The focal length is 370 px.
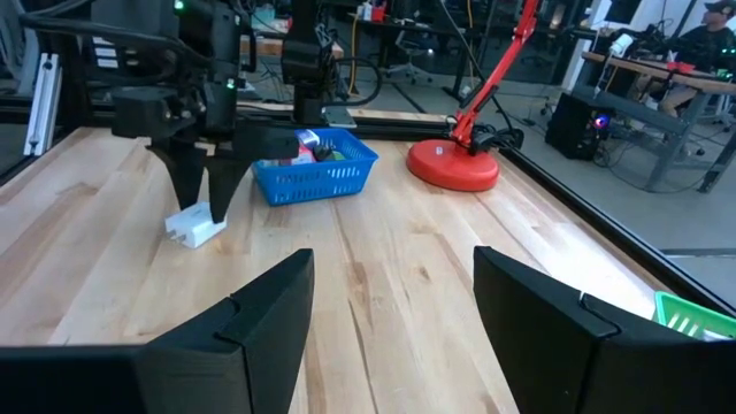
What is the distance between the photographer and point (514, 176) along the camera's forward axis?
0.633 metres

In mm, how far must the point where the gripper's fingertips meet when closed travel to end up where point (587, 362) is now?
55

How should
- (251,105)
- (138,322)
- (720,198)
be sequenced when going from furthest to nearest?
(720,198) → (251,105) → (138,322)

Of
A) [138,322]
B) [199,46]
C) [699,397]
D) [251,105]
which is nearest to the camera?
[699,397]

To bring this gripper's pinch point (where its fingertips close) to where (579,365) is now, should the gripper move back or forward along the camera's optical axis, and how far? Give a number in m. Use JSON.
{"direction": "back", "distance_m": 0.046}

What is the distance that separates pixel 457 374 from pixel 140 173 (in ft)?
1.460

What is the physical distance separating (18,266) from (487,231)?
18.66 inches

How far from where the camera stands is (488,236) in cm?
45.8

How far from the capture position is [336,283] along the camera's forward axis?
0.353 m

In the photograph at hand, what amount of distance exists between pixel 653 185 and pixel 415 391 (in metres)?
3.325

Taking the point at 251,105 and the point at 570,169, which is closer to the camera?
the point at 251,105

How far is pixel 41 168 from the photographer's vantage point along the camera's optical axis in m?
0.459

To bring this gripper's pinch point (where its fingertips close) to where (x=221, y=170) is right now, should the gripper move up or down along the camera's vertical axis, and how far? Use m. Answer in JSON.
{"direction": "up", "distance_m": 0.050}

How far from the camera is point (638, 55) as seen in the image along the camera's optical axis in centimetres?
319.3

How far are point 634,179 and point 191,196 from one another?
3.407 meters

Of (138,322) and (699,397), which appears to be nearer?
(699,397)

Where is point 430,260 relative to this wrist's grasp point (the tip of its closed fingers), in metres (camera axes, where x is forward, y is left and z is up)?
(0.293, -0.060, -0.042)

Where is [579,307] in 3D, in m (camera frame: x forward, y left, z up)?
(0.069, -0.039, -0.019)

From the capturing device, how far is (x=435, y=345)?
305 millimetres

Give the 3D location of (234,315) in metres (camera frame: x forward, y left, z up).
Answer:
(0.066, 0.023, -0.020)

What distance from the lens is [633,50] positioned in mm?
3206

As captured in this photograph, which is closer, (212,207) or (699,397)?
(699,397)

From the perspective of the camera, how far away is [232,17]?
33.4 cm

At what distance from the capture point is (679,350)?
45 millimetres

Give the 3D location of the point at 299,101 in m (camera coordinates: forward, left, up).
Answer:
(0.636, 0.111, 0.173)

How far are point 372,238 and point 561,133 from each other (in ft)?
11.238

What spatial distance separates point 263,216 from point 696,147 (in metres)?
3.842
